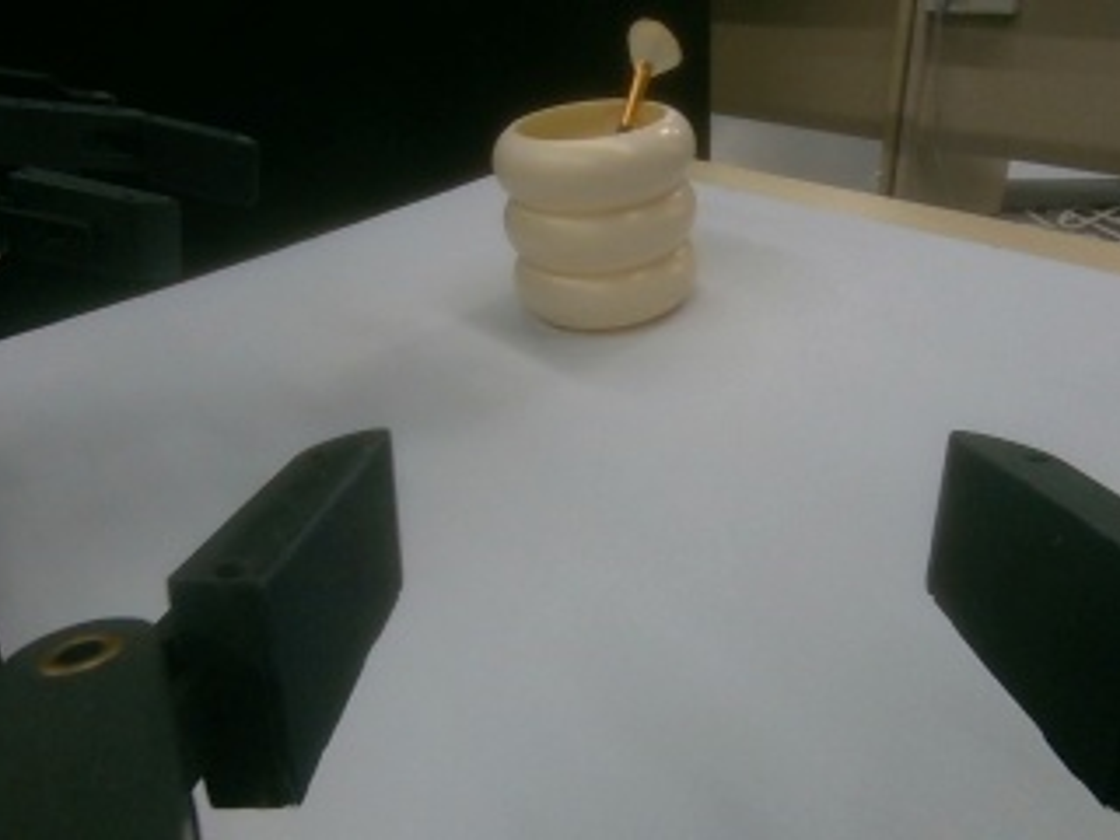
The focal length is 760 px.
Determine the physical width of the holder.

approximately 9.7 centimeters

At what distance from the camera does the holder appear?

approximately 36.9 centimeters

